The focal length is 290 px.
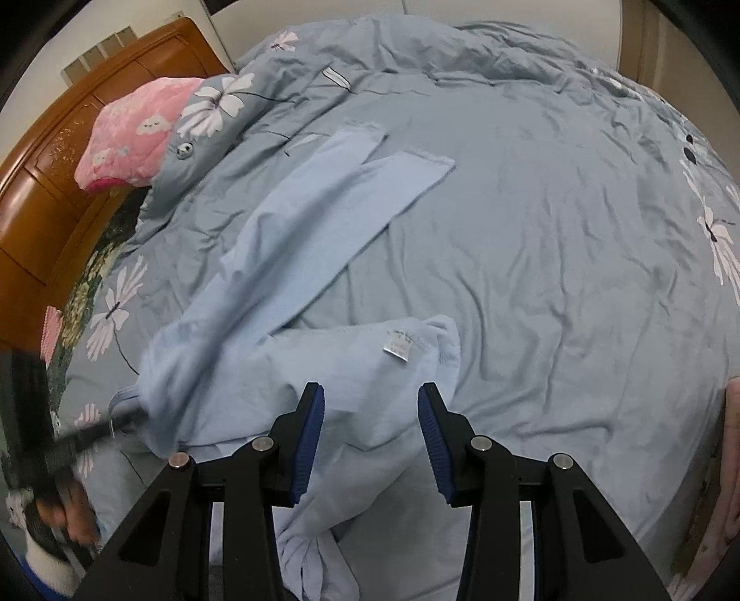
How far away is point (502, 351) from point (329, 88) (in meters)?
0.534

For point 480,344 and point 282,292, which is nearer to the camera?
point 480,344

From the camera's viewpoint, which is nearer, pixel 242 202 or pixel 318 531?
pixel 318 531

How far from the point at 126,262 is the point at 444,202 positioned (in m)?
0.641

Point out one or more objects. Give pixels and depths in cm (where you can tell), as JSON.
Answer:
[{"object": "pink pillow", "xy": [134, 134]}, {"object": "wooden headboard", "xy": [42, 185]}, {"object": "white label", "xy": [398, 347], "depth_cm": 18.8}, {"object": "pink cloth", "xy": [731, 463]}, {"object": "light blue garment", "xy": [296, 278], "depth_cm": 28.0}, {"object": "grey-blue floral duvet", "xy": [532, 222], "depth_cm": 24.5}]

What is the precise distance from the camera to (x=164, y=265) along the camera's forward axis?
388 millimetres

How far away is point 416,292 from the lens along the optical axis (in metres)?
0.244

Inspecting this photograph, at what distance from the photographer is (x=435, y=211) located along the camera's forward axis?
0.278m

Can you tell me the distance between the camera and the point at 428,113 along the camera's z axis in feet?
1.215

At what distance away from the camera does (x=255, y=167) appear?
38.5cm

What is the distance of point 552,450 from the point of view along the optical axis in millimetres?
168

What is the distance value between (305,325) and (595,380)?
0.261 metres

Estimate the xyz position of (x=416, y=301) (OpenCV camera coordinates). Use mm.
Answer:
(41, -14, 241)

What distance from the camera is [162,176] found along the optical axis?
0.366 meters

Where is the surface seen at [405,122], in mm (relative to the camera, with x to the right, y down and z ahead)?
(59, -308, 369)

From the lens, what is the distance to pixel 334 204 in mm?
313

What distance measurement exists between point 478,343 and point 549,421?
0.087 metres

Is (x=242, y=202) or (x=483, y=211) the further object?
(x=242, y=202)
